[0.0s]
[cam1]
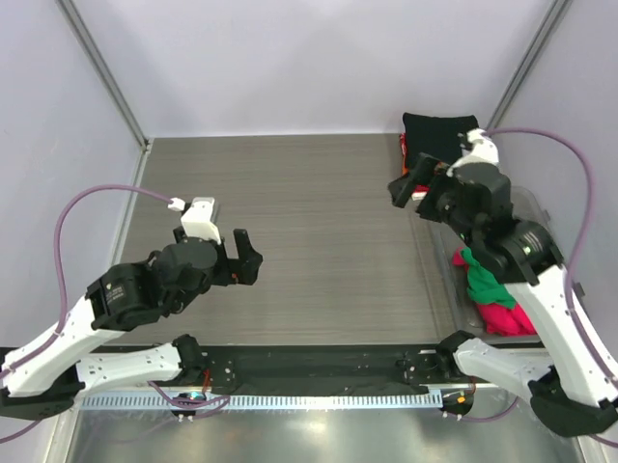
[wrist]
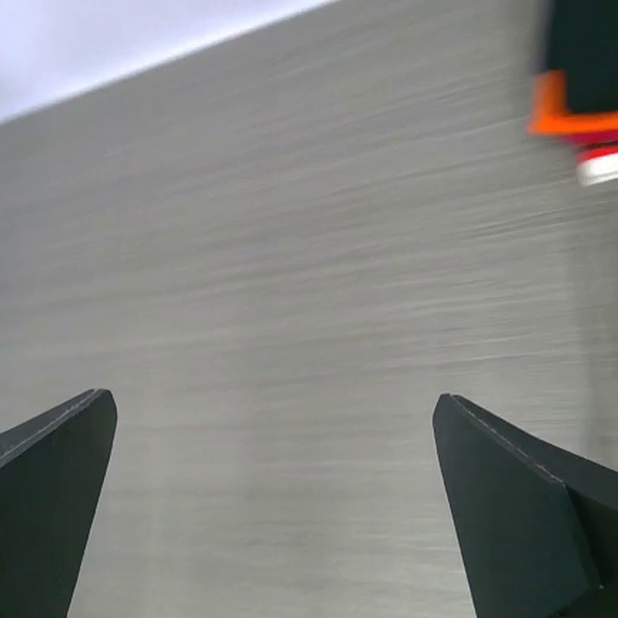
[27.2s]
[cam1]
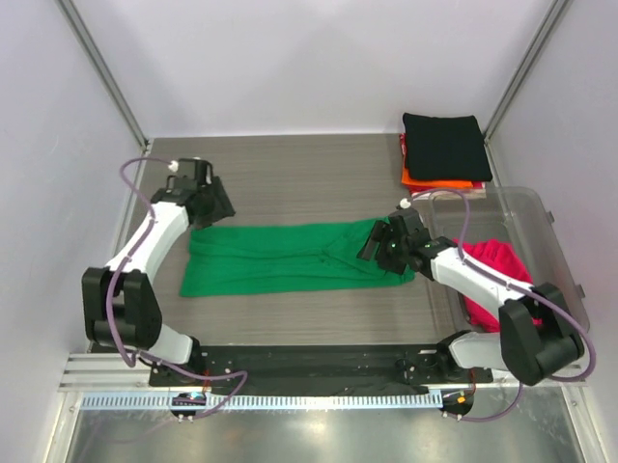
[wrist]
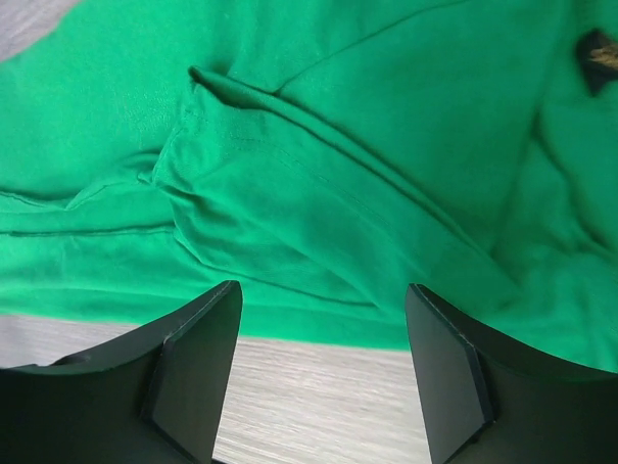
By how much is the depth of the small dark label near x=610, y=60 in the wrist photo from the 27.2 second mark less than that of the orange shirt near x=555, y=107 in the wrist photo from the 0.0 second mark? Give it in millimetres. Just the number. 307
